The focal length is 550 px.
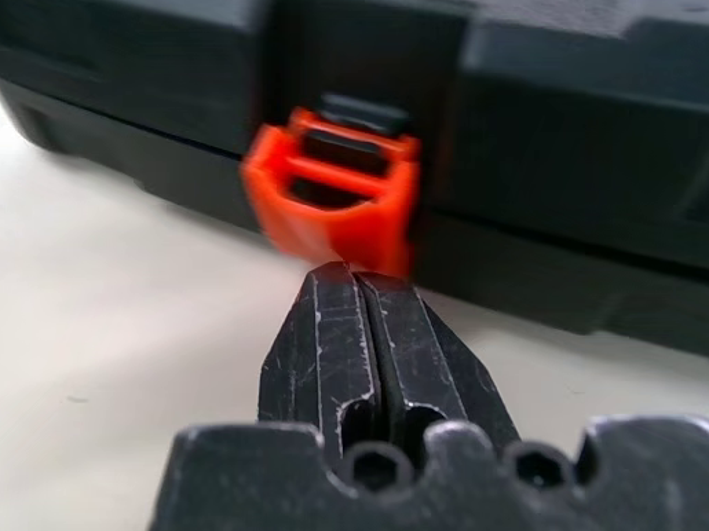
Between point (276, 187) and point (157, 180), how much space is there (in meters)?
0.058

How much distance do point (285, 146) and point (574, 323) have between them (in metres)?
0.069

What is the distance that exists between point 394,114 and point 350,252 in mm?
24

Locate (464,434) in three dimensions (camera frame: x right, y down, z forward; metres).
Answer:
(0.011, 0.017, 0.055)

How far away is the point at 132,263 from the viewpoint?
0.410 ft

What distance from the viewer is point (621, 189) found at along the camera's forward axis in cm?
8.5

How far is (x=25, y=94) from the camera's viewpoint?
13.0cm

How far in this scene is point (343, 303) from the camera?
8.1cm

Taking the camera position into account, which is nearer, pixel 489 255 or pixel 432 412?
pixel 432 412

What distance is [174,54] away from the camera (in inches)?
3.92

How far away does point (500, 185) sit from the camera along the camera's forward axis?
0.092m

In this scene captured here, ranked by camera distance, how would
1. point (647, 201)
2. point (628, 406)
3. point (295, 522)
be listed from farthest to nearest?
point (628, 406), point (647, 201), point (295, 522)

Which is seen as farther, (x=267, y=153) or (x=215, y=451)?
(x=267, y=153)

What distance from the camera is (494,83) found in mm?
82

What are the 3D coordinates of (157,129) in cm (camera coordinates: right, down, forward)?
(-4.3, -3.0, 11.7)

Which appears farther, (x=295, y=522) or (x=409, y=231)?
(x=409, y=231)

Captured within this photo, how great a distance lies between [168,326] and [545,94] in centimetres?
8.4

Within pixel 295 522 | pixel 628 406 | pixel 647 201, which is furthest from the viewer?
pixel 628 406

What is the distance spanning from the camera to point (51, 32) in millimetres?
111

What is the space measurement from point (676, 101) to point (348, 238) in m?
0.050

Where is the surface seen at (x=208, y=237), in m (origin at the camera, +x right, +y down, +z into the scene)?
(-0.036, -0.007, 0.131)

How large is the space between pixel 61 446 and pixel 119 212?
0.062 metres

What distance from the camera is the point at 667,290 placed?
10.0 centimetres
